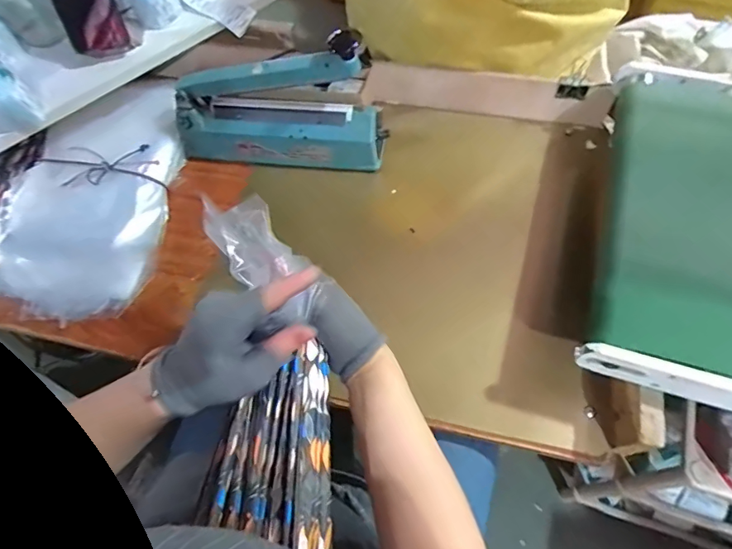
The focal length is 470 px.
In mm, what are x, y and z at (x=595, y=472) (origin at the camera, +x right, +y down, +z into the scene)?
(423, 366, 869)

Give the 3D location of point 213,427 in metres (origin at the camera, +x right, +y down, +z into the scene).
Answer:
(-0.186, 0.187, 0.574)

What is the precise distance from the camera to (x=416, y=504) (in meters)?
0.373

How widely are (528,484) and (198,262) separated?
782 millimetres

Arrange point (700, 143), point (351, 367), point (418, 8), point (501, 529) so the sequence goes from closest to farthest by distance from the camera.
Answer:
point (351, 367) < point (700, 143) < point (418, 8) < point (501, 529)

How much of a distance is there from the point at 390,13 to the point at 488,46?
0.507ft

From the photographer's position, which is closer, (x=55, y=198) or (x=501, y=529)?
(x=55, y=198)

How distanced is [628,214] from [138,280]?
0.613m

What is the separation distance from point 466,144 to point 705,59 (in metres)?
0.471

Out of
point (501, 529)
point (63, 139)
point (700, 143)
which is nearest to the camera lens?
point (700, 143)

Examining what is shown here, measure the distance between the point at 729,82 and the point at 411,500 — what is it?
2.137 feet

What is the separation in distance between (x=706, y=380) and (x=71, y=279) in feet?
2.438

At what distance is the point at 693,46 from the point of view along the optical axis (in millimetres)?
855

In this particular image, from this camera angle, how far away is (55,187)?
2.147 ft

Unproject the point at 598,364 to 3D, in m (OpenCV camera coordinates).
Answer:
(0.236, 0.091, 0.478)

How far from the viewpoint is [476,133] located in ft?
2.652

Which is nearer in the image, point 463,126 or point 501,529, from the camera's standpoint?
point 463,126

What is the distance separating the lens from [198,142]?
717 millimetres

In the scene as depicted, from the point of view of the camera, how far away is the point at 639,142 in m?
0.543

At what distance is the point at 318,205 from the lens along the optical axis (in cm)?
103.9

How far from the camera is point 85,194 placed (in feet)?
2.151

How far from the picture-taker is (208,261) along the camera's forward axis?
0.658m
